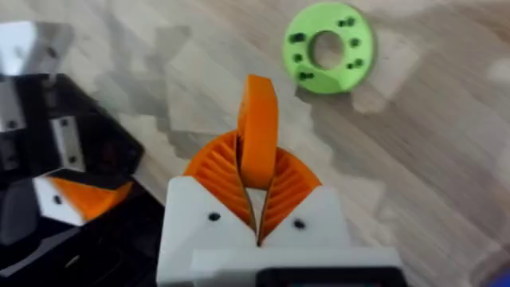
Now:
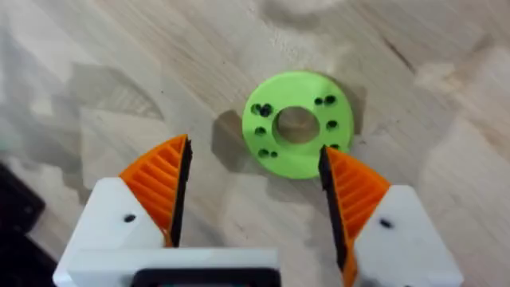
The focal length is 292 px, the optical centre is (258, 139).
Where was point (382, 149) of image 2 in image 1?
[402, 60]
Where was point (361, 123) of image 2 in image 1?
[381, 40]
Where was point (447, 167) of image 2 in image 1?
[463, 67]
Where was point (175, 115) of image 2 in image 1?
[233, 59]
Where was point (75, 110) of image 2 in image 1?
[161, 68]
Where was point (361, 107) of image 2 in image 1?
[380, 26]
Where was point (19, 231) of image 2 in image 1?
[127, 172]
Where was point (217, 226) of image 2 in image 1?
hidden
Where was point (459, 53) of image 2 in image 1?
out of view
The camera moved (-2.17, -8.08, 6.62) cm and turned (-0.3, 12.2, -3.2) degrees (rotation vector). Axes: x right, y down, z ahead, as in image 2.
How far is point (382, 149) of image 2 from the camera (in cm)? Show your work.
Same point in image 1: (402, 60)
Lens distortion: small
Corrected for the turn = (402, 60) rotated by (0.3, -12.2, 3.2) degrees = (335, 70)
Parallax in y = 70 - 149 = -79 px
Pixels from centre = 70 - 139 = -69 px
Depth = (focal length * move down - pixels from centre * move ahead) / parallax = (292 * (-8.08) - (-69) * 6.62) / (-79) = (-2359.36 - (-456.78)) / (-79) = -1902.58 / (-79) = 24.1 cm
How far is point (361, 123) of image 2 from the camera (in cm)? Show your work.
Same point in image 1: (381, 40)
Lens distortion: small
Corrected for the turn = (381, 40) rotated by (0.3, -12.2, 3.2) degrees = (318, 50)
Parallax in y = 50 - 123 = -73 px
Pixels from centre = 50 - 139 = -89 px
Depth = (focal length * move down - pixels from centre * move ahead) / parallax = (292 * (-8.08) - (-89) * 6.62) / (-73) = (-2359.36 - (-589.18)) / (-73) = -1770.18 / (-73) = 24.2 cm
